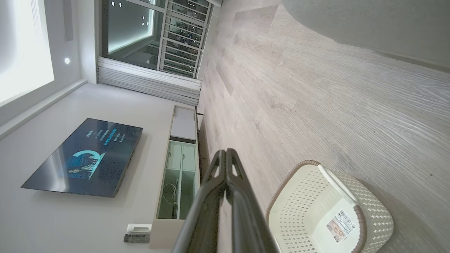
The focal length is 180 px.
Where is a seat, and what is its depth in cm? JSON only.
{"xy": [327, 216], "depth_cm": 52.9}
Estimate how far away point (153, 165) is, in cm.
207.3
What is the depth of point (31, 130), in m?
1.96
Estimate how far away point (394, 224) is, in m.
0.37
